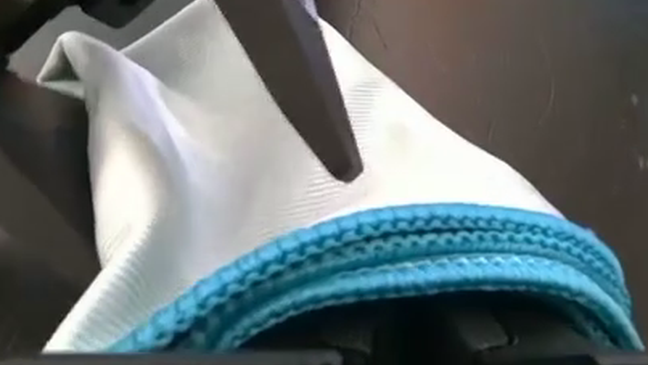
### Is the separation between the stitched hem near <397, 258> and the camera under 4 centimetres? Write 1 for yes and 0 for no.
0

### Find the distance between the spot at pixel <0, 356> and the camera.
13.2 centimetres.

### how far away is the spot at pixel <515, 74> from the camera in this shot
17.0 centimetres.

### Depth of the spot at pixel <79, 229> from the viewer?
10.2 centimetres.

